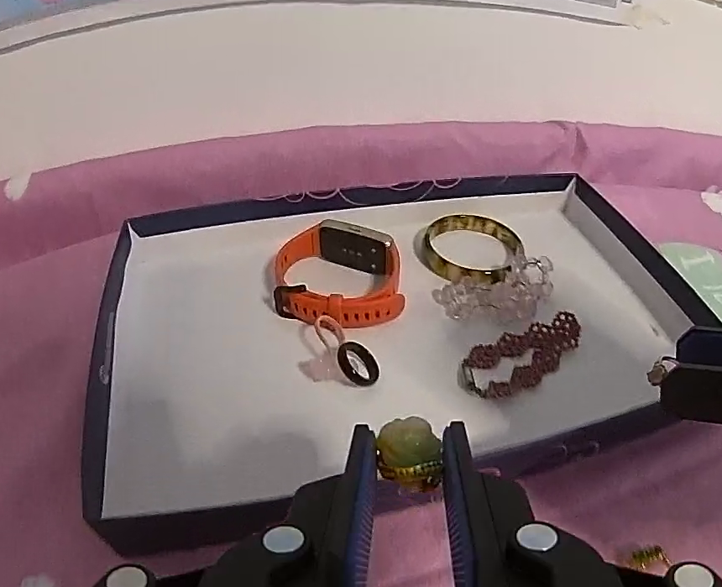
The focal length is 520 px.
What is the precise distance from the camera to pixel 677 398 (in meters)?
0.135

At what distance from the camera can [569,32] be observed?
0.349 m

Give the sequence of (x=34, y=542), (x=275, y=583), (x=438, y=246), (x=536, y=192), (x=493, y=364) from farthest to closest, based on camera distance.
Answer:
(x=536, y=192), (x=438, y=246), (x=493, y=364), (x=34, y=542), (x=275, y=583)

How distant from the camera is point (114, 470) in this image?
18.3cm

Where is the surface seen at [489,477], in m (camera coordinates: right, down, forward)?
(0.024, 0.035, 0.093)

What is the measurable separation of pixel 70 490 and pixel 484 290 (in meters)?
0.221

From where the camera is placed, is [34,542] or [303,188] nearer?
[34,542]

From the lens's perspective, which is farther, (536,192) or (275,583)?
(536,192)

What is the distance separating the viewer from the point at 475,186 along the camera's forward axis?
0.319m

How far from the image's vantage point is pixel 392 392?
0.224 meters

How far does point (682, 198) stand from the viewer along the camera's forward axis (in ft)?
1.221

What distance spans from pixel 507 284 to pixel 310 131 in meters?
0.179

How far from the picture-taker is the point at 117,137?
0.322 metres

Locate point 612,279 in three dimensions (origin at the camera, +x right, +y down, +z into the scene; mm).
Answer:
(154, -10, 292)

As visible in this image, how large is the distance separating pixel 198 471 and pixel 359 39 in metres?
0.285

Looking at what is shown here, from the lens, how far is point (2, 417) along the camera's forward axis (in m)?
0.201

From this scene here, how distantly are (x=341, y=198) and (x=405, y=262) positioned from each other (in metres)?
0.054
